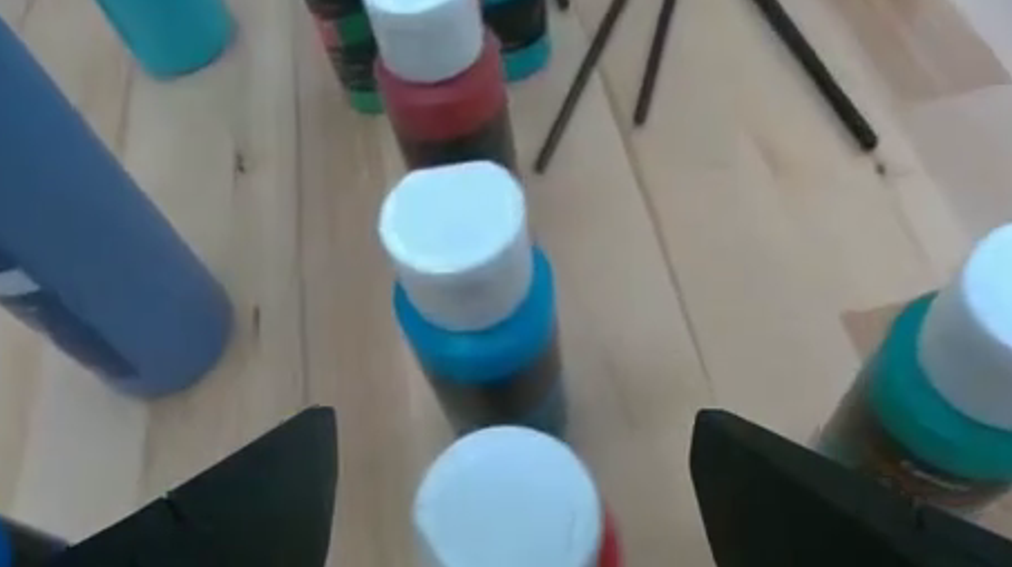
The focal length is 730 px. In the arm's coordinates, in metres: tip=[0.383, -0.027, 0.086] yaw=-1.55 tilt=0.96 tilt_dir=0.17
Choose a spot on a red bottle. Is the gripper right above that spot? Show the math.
Red bottle: at (514, 554)
Spot straight below the gripper: (534, 441)
Offset right in the picture ≈ -0.003 m
Offset up in the picture ≈ -0.017 m
Picture right, in the arm's axes = (cos(yaw), sin(yaw)) = (cos(-1.55), sin(-1.55)) = (0.021, -1.000)
Picture up, in the arm's axes = (-sin(yaw), cos(yaw)) = (1.000, 0.021)
Move = offset right × picture right + offset up × picture up = -0.003 × (0.021, -1.000) + (-0.017) × (1.000, 0.021) = (-0.017, 0.003) m
Goal = tip + move = (0.383, -0.027) + (-0.017, 0.003) = (0.366, -0.024) m
Length of the move = √((-0.017)² + 0.003²) = 0.017 m
Lined up (within 0.02 m)? 0.017 < 0.02, so yes
